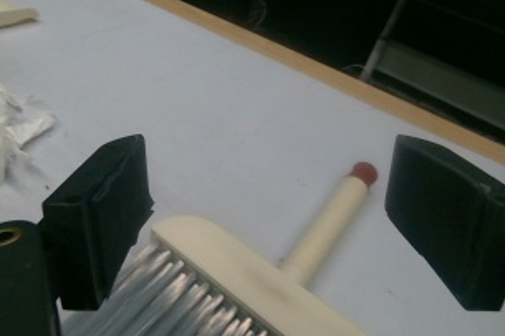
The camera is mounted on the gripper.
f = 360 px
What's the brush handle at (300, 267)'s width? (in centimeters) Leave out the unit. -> 2.0
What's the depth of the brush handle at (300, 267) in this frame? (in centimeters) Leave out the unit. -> 23.5
